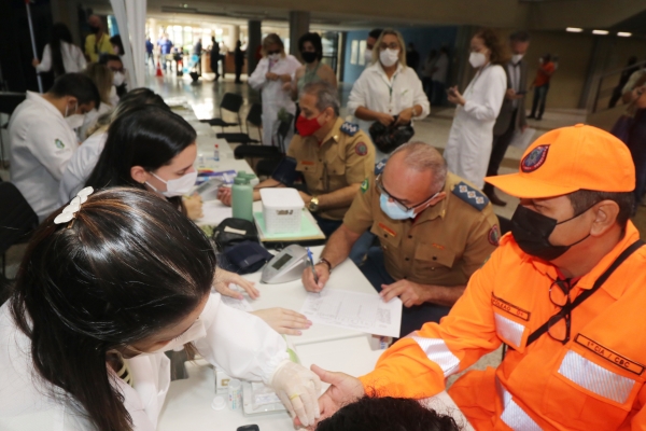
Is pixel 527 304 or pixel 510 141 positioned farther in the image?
pixel 510 141

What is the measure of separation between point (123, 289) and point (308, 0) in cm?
859

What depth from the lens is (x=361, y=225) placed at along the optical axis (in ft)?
6.47

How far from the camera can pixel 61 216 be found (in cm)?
68

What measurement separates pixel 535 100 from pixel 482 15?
7.66 ft

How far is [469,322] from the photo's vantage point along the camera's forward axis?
1255mm

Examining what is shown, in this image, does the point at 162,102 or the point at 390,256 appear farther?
the point at 162,102

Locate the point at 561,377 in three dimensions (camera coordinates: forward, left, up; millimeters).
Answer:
(1042, -596, -405)

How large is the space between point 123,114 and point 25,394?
129cm

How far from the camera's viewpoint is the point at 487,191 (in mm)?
4289

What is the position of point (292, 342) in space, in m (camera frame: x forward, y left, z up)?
(1.26, 0.09, -0.38)

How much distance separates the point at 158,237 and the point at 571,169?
3.02 feet

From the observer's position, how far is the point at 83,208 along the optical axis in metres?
0.69

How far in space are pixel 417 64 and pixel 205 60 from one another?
33.8 ft

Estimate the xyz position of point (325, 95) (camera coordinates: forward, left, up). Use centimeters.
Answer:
(256, -2, 74)

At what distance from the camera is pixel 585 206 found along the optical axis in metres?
1.00

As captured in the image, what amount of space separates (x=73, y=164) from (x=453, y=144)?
3.03 meters

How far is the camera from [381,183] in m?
1.74

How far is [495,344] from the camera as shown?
128 cm

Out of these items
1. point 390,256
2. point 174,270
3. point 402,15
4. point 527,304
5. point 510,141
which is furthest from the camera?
point 402,15

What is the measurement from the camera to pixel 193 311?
0.76m

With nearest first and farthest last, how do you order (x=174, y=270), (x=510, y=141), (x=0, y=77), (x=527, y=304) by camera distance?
(x=174, y=270), (x=527, y=304), (x=510, y=141), (x=0, y=77)

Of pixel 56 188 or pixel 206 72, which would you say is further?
pixel 206 72
